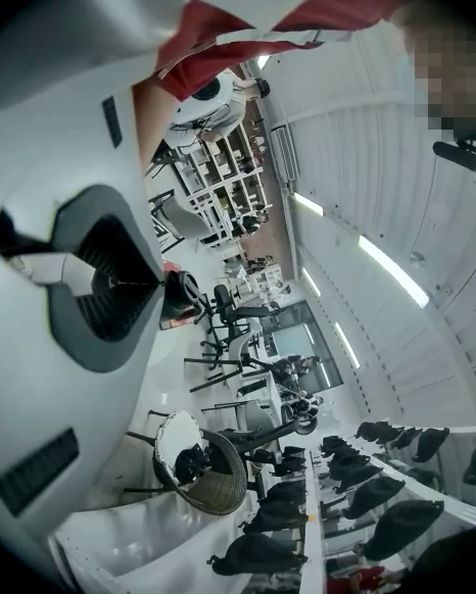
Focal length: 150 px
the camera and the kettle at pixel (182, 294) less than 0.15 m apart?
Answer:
no
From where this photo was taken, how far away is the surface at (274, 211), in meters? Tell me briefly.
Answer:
I'd estimate 4.25 m.
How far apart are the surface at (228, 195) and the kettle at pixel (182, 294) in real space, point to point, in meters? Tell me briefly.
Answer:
4.01 m
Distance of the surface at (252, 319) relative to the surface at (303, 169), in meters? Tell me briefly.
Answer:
I'd say 3.59 m.
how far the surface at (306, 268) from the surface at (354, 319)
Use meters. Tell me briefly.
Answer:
The distance is about 2.13 m.
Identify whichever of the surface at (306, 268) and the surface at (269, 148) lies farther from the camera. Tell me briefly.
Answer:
The surface at (306, 268) is more distant.
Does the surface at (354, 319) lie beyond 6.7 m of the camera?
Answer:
no
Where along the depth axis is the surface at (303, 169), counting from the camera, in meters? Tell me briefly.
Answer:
It's roughly 2.76 m from the lens.
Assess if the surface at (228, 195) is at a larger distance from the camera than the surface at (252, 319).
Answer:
yes
